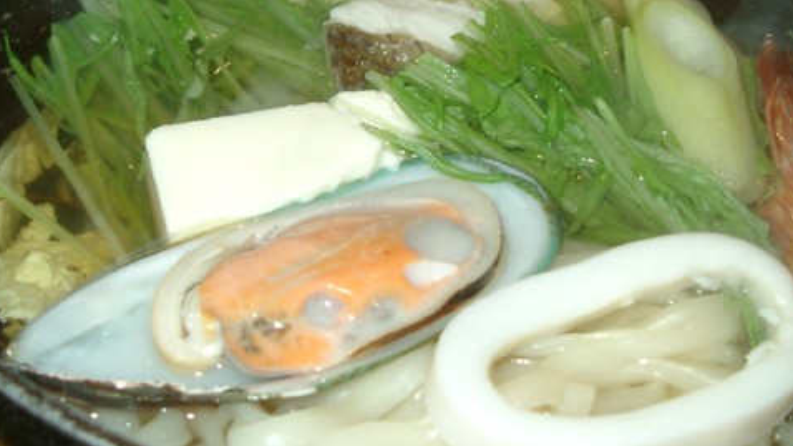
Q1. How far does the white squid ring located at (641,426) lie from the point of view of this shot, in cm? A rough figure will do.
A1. approximately 28cm

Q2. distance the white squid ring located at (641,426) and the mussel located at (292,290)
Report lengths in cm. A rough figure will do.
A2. approximately 6cm

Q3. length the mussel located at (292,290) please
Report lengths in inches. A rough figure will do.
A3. approximately 4in

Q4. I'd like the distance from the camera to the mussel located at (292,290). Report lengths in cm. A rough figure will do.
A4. approximately 30cm

